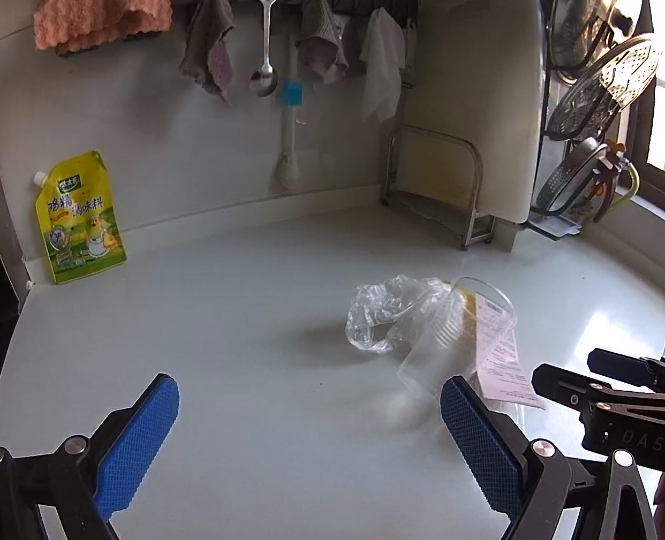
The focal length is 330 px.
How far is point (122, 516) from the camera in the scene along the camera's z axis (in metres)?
0.14

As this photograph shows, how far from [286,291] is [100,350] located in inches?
8.72

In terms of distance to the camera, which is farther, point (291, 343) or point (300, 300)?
point (300, 300)

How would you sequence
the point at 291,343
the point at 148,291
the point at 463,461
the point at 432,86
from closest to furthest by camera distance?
1. the point at 463,461
2. the point at 291,343
3. the point at 148,291
4. the point at 432,86

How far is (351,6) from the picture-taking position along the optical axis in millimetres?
392

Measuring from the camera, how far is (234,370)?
272 millimetres

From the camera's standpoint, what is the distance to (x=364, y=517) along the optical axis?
16.6cm

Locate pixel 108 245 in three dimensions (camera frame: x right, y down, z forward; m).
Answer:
(-0.323, -0.039, 0.395)

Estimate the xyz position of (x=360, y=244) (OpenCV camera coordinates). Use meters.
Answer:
(0.041, -0.038, 0.491)

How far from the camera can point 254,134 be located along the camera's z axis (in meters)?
0.47

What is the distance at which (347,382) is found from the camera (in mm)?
269

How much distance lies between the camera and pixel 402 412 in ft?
0.80

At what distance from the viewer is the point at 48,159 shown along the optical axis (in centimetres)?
31.4

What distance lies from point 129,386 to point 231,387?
0.321ft

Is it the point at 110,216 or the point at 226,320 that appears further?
the point at 110,216

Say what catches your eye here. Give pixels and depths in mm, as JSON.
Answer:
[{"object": "yellow seasoning pouch", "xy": [80, 219], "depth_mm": 365}, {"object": "metal rack", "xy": [478, 186], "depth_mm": 438}, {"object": "ladle", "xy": [265, 51], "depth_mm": 369}]

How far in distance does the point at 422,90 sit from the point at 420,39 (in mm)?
110

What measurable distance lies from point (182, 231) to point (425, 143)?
0.42m
